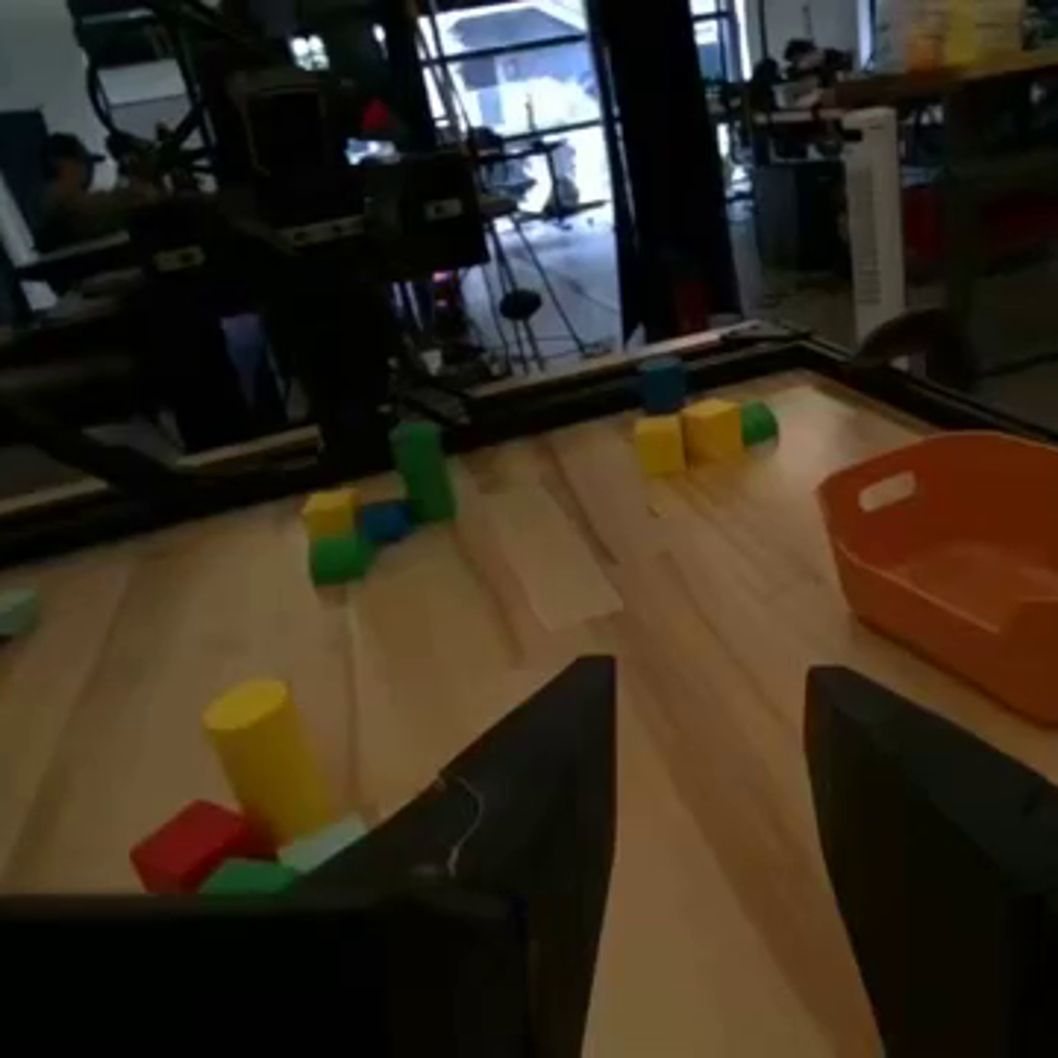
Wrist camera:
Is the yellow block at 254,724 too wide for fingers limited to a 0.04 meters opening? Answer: No
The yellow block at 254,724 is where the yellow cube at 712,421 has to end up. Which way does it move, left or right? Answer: Left
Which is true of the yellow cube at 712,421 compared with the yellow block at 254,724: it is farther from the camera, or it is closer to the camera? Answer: Farther
